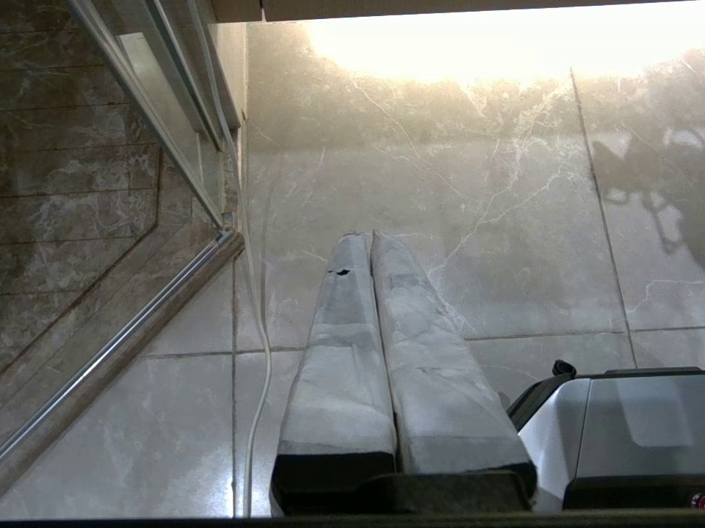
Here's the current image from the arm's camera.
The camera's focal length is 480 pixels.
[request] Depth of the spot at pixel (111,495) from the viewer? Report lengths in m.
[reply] 0.55 m
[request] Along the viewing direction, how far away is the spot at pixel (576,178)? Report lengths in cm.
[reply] 71 cm
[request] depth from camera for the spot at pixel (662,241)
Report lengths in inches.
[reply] 27 in
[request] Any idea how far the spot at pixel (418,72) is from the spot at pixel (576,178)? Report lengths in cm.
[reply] 28 cm
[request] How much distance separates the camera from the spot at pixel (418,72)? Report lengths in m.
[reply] 0.75 m
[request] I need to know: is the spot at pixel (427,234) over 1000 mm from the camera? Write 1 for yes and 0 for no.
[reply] 0
